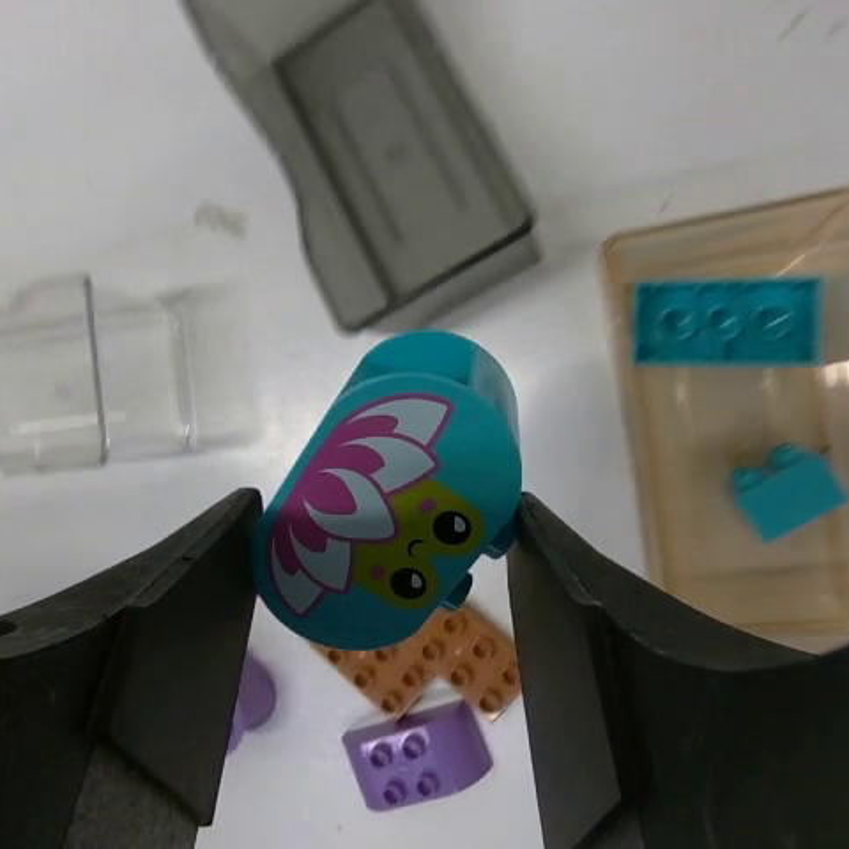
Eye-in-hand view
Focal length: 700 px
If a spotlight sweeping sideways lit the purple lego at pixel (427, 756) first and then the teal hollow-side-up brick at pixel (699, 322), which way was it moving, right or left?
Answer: Right.
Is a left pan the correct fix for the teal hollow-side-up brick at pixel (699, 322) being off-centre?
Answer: No.
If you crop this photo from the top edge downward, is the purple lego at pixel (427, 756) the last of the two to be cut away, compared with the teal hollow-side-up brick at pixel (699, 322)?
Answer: Yes.
